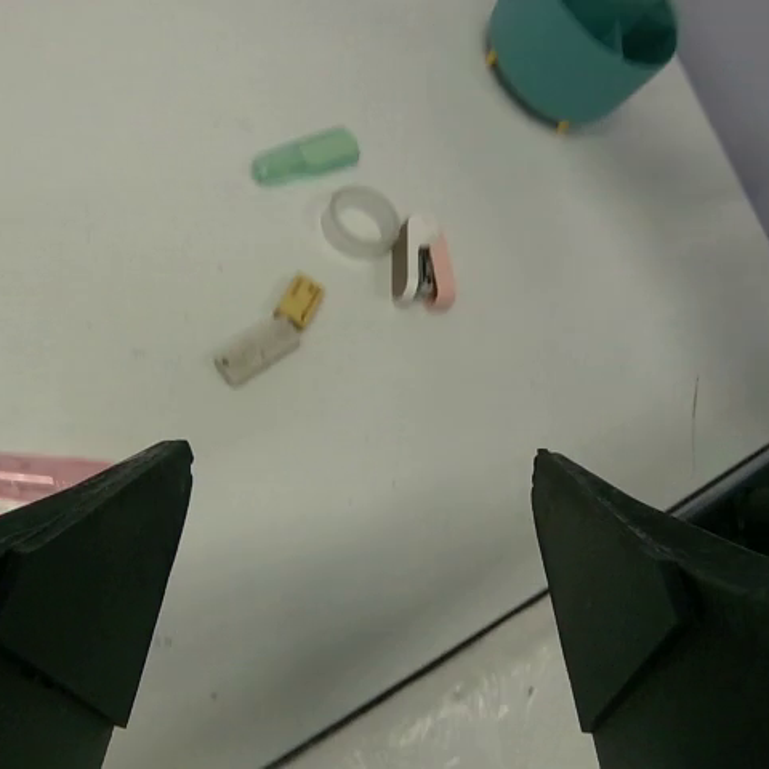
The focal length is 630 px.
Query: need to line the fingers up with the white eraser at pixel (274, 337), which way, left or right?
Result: Easy: left.
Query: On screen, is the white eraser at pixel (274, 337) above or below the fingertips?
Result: The white eraser at pixel (274, 337) appears above the fingertips in the photo.
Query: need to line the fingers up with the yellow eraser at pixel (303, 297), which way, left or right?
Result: Easy: left.
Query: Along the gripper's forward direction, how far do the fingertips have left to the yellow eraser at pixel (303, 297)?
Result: 8.8 in.
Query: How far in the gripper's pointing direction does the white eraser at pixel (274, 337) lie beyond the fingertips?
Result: Something like 7.6 in.
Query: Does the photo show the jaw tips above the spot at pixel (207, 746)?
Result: Yes.
